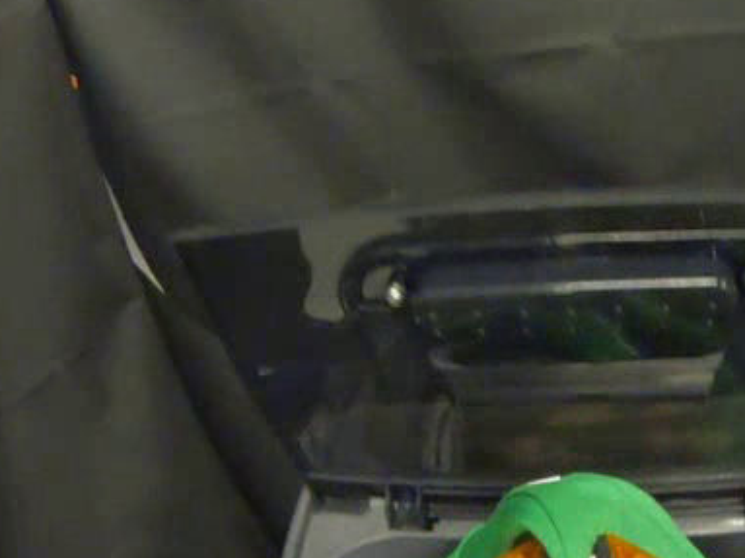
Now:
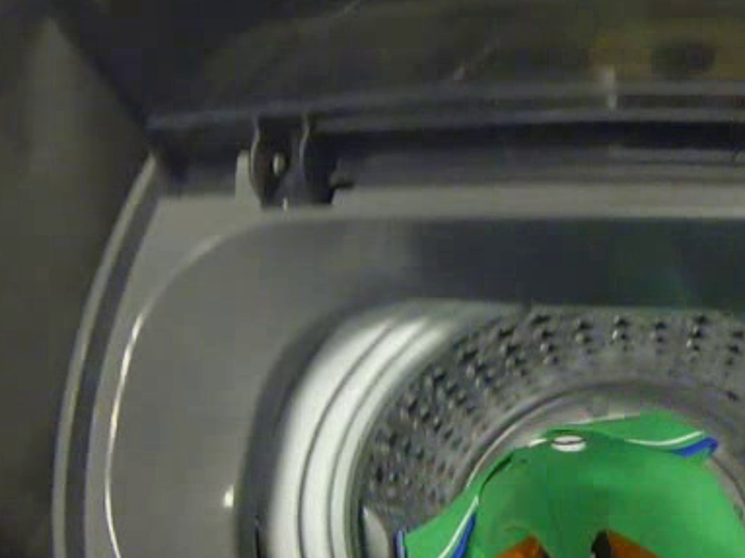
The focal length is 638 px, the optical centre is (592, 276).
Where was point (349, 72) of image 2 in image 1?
[443, 465]
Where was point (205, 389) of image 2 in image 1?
out of view
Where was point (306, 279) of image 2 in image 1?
out of view
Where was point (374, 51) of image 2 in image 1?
[460, 457]
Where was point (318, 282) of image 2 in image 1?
out of view
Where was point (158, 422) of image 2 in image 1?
out of view
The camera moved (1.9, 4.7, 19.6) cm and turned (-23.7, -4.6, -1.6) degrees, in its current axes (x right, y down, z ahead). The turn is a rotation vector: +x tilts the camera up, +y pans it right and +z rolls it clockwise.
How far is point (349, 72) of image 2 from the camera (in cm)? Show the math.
Same point in image 1: (443, 465)
Lens distortion: too large to triangulate
Depth ≈ 18.6 cm
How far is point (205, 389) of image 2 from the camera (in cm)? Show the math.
Same point in image 1: out of view, so can't triangulate
Depth ≈ 19.8 cm
